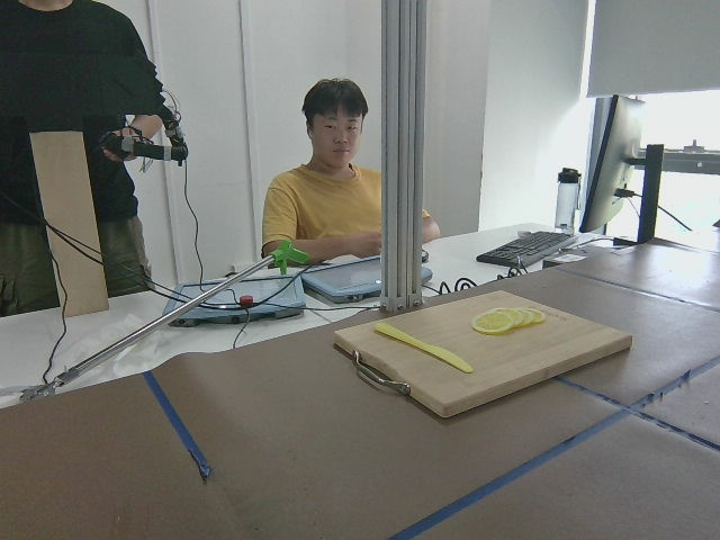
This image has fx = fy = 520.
> What's the z-distance of pixel (x=658, y=488) from the camera?
1. 0.911 m 2. 0.434 m
2.
> Work out how far pixel (x=263, y=120) is from the camera's viewpoint.
1. 0.999 m 2. 0.615 m 3. 1.624 m 4. 2.639 m
4.
> Find the distance between pixel (x=73, y=314) and the camera.
1. 0.254 m 2. 0.539 m 3. 1.143 m 4. 0.120 m
3.
> Please tell me whether pixel (x=402, y=92) or pixel (x=78, y=152) is farther from the camera.
1. pixel (x=402, y=92) 2. pixel (x=78, y=152)
2.
> Give me the range from the camera to pixel (x=375, y=282).
1. 0.298 m 2. 0.609 m 3. 1.243 m
3.
> Range to pixel (x=497, y=253)?
1. 1.535 m 2. 2.414 m 3. 3.797 m
1.
> Pixel (x=402, y=92) and pixel (x=375, y=282): distance?
1. 0.567 m 2. 0.985 m
1.
